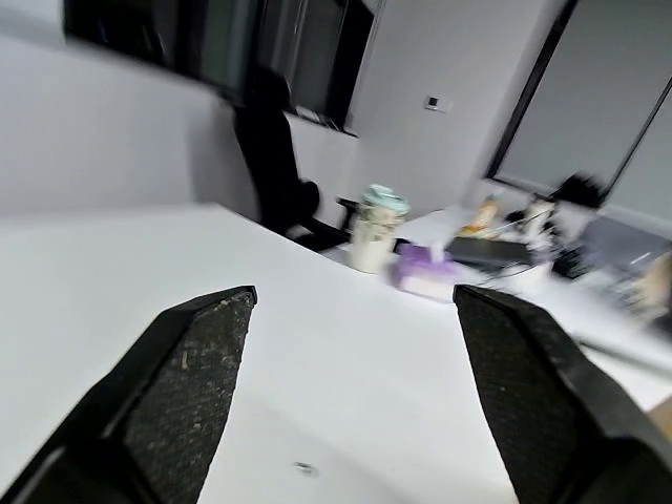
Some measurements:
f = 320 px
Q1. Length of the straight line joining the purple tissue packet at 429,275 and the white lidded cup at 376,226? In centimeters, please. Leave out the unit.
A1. 13

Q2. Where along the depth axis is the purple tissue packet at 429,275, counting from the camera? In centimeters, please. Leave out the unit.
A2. 55

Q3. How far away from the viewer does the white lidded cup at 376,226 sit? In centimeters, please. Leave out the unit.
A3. 55

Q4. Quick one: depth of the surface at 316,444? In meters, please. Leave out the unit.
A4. 0.25

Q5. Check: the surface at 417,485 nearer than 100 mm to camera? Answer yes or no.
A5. No.

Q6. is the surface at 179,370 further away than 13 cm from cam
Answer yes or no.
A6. No.

